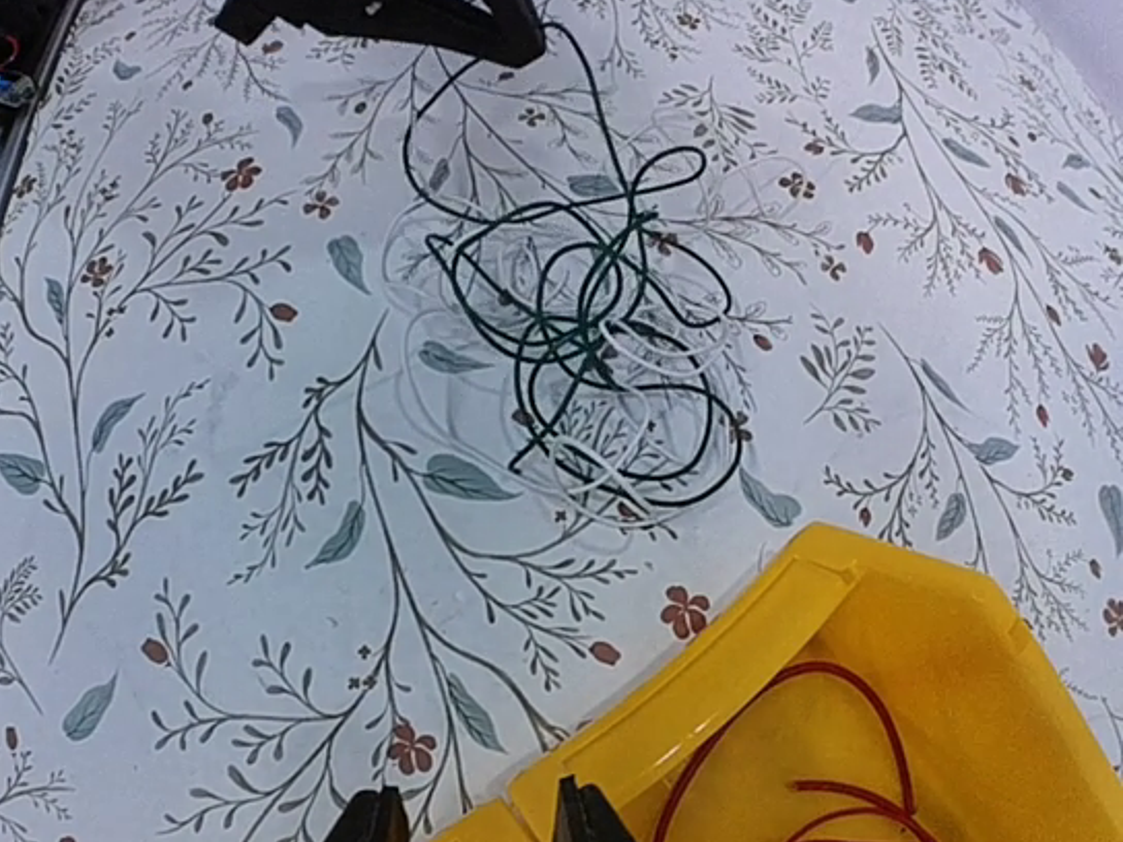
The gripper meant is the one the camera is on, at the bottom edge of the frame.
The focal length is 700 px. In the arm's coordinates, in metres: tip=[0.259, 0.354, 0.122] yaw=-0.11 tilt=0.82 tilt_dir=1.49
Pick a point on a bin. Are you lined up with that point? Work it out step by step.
Bin: pixel (958, 649)
Spot straight below the gripper: (484, 767)
Gap right in the picture ≈ 0.126 m
Gap up in the picture ≈ 0.019 m
Picture right, in the arm's axes = (cos(yaw), sin(yaw)) = (cos(-0.11), sin(-0.11)) = (0.994, -0.110)
Picture up, in the arm's axes = (-sin(yaw), cos(yaw)) = (0.110, 0.994)
Move = gap right × picture right + gap up × picture up = 0.126 × (0.994, -0.110) + 0.019 × (0.110, 0.994) = (0.127, 0.005) m
Goal = tip + move = (0.259, 0.354) + (0.127, 0.005) = (0.386, 0.359) m
Length of the move = √(0.127² + 0.005²) = 0.127 m
Lined up (within 0.02 m)? 0.127 ≥ 0.02, so no
